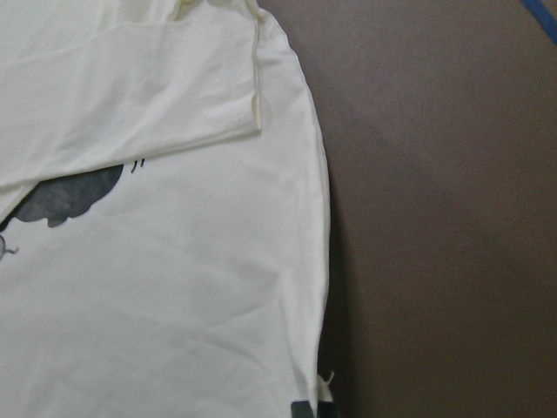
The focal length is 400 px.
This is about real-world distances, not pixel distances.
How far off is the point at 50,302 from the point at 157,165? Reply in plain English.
Just about 14.5 centimetres.
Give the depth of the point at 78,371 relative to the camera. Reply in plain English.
I'd estimate 31.2 centimetres.
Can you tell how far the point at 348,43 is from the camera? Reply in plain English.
The camera is 30.8 centimetres from the point at 348,43.
